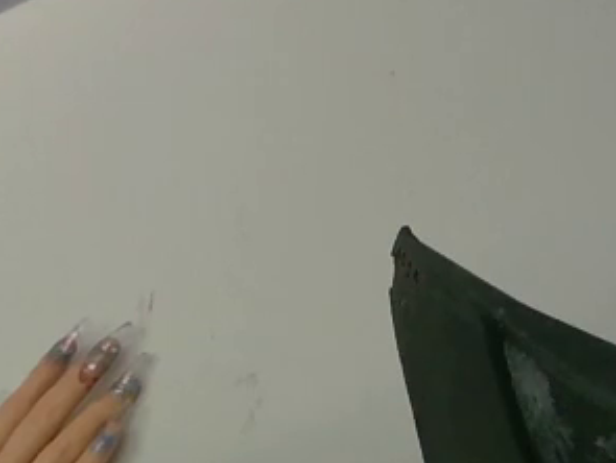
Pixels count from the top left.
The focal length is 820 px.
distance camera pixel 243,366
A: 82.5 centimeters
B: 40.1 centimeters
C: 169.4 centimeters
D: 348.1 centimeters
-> B
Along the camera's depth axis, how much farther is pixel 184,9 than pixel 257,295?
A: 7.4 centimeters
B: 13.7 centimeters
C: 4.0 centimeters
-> B
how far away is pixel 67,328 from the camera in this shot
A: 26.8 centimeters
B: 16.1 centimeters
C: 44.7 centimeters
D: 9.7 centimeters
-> C
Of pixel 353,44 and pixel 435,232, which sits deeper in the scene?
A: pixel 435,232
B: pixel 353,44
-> B
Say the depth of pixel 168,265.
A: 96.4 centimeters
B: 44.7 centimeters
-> B
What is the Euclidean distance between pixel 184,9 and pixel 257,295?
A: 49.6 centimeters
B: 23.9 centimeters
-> B
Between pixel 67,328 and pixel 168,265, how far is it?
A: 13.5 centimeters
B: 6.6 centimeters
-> B
